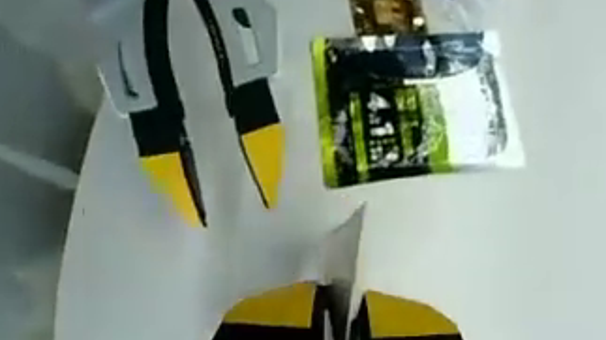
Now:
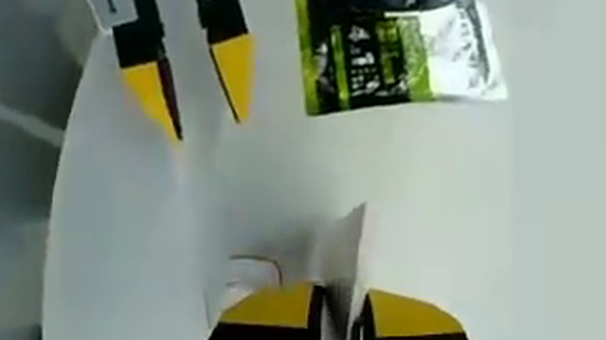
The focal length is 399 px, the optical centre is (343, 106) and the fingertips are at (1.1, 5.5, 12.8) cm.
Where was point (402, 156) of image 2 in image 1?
[421, 224]
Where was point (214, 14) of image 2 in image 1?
[242, 101]
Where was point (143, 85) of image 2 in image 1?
[165, 173]
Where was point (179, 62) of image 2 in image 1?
[200, 145]
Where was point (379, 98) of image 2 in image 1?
[398, 169]
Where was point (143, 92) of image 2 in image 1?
[165, 180]
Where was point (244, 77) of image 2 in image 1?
[275, 169]
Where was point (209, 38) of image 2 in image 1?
[237, 128]
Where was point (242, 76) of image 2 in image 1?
[274, 167]
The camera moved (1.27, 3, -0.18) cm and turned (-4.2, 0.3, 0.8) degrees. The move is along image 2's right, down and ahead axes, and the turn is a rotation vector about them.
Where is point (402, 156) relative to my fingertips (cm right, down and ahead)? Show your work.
In image 1: (421, 224)
Lens distortion: too large to triangulate
Estimated depth ≈ 28.5 cm
Right of the camera = (x − centre x) × depth ÷ focal length = (402 − 343) × 28.5 ÷ 399 = 4.2 cm
Down from the camera = (y − centre y) × depth ÷ focal length = (156 − 106) × 28.5 ÷ 399 = 3.6 cm
From the fingertips = (right, down, depth) − fingertips = (4.2, 3.6, 28.5) − (1.1, 5.5, 12.8) = (3.1, -1.9, 15.7) cm
Would the fingertips close on that exact spot? no
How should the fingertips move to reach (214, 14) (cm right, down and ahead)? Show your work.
In image 1: (242, 101)
Lens distortion: too large to triangulate
Estimated depth ≈ 18.5 cm
Right of the camera ≈ -6.3 cm
Down from the camera ≈ -4.6 cm
From the fingertips = (right, down, depth) − fingertips = (-6.3, -4.6, 18.5) − (1.1, 5.5, 12.8) = (-7.4, -10.1, 5.7) cm
Would the fingertips close on that exact spot? no
